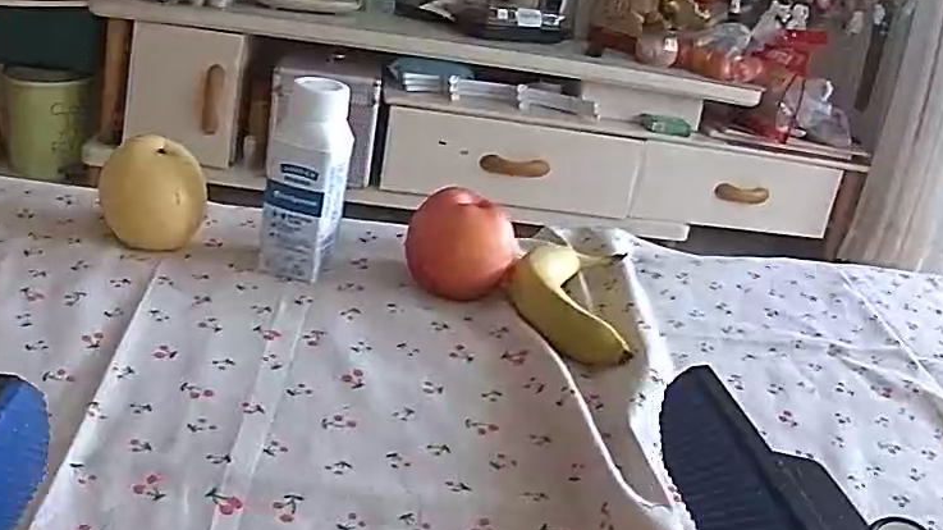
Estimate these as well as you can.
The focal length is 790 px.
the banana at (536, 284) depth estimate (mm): 522
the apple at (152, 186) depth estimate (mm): 538
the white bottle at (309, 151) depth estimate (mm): 522
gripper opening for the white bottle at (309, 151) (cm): 5.4
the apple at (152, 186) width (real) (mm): 78
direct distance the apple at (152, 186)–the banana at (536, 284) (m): 0.273
